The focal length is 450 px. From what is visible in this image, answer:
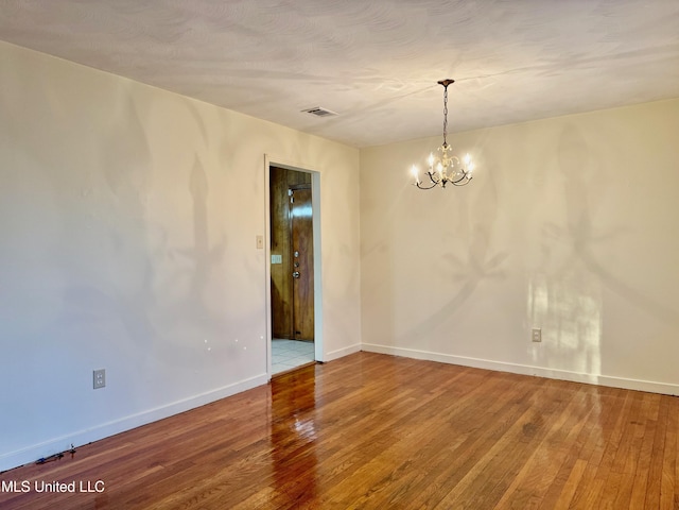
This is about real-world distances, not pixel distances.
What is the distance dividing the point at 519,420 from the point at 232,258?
2.61m

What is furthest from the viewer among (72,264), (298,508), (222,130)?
(222,130)

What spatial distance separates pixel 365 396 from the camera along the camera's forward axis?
149 inches

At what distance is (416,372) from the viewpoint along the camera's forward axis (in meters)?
4.50

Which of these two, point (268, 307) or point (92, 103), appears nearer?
point (92, 103)

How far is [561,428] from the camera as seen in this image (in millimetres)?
3061

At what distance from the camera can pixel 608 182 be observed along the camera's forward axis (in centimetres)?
396

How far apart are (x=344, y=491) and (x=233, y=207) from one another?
2479 millimetres

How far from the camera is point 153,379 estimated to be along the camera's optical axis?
3287 mm

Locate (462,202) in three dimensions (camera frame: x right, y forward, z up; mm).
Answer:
(1301, 4738, 557)

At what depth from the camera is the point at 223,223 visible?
3.82 meters

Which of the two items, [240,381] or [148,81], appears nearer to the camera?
[148,81]

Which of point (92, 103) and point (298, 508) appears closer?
point (298, 508)

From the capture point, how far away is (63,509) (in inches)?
85.6

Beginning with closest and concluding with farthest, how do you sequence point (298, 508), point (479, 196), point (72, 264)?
point (298, 508) < point (72, 264) < point (479, 196)

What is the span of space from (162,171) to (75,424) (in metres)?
1.81

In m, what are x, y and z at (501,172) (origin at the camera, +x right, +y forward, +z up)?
(1.63, 4.50, 0.83)

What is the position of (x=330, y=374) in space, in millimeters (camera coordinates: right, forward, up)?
(-90, 4473, -1196)

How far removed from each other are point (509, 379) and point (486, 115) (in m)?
2.48

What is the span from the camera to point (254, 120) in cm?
409

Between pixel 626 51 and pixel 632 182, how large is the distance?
1.52 meters

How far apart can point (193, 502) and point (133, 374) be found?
4.12 feet

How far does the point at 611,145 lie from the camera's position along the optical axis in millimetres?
3945
